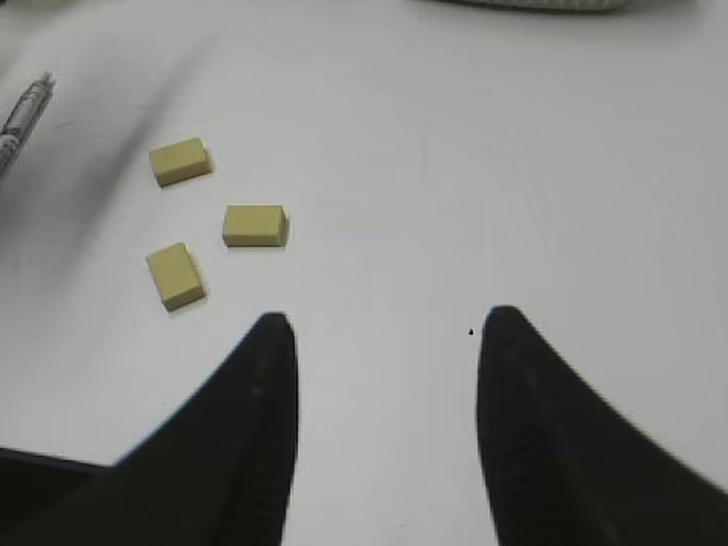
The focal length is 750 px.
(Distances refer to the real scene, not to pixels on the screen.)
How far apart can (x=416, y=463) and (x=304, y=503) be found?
0.051 m

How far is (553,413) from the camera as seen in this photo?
3.48 inches

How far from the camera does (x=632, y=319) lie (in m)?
0.361

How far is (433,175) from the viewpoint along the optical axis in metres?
0.423

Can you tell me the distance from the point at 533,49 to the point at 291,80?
15.7 cm

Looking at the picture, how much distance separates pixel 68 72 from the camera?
1.643 ft

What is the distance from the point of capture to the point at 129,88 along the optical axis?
48.7cm

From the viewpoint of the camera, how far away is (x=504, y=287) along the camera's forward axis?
378mm

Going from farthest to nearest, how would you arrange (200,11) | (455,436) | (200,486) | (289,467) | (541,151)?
1. (200,11)
2. (541,151)
3. (455,436)
4. (289,467)
5. (200,486)

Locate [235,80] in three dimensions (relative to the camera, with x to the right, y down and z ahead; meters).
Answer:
(-0.083, -0.124, 0.482)

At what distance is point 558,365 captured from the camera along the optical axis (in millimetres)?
100

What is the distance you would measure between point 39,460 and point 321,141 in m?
0.220

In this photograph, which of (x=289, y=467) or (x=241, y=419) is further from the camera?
(x=289, y=467)

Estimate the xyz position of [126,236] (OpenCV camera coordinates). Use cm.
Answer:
(-13.0, -2.0, 42.0)

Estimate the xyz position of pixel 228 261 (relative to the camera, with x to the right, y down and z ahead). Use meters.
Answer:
(-0.072, -0.006, 0.405)

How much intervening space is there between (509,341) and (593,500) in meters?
0.036

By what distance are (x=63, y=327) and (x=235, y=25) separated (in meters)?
0.239

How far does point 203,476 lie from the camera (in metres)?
0.077

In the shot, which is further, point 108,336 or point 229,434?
point 108,336

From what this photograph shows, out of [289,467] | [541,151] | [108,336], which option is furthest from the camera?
[541,151]

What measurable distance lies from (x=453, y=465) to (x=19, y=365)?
8.52 inches

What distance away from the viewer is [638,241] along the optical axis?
385mm

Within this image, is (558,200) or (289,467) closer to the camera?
(289,467)
